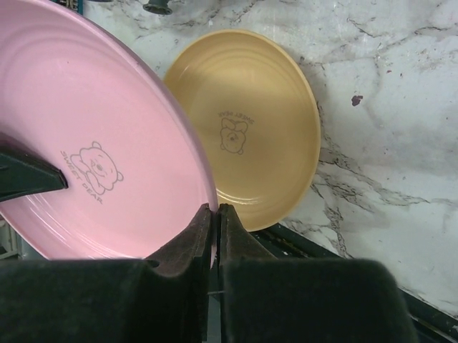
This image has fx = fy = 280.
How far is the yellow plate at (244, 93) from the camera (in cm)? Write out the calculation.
Actual span ≈ 18.0 cm
Edges: (214, 33), (293, 208)
Span in pixels = sqrt((293 - 214)^2 + (208 - 33)^2) = 192 px
Depth = focal length * actual span / span in pixels = 280 * 18.0 / 192 = 26.2 cm
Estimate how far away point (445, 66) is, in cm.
19.4
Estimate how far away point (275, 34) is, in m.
0.257
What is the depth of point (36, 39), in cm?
15.5
